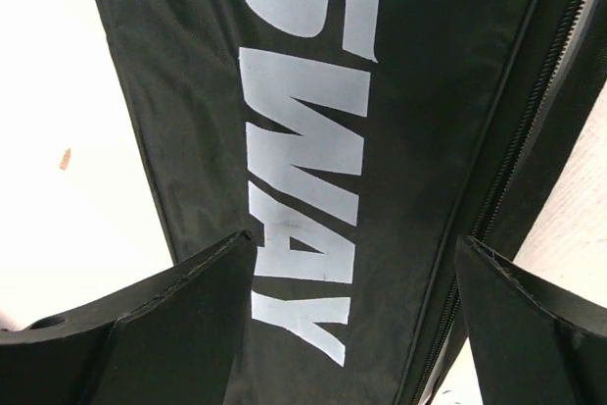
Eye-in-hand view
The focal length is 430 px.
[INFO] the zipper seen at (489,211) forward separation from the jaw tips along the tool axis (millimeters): 29
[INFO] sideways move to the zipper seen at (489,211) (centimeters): right by 5.7
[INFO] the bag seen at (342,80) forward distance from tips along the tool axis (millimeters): 53
